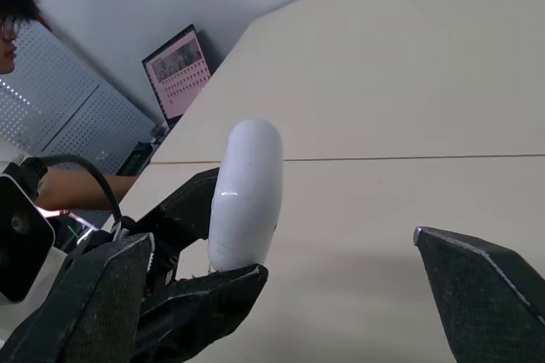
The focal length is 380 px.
How far is the white earbud from where the picture was taken? Answer in centimeters. Number only.
11.6

will need to grip the white earbud, how wide is it
Answer in centimeters. Number only.
2.1

If you measured the white earbud with a tape, what would you get along its longest side? Answer in centimeters. Number only.
5.2

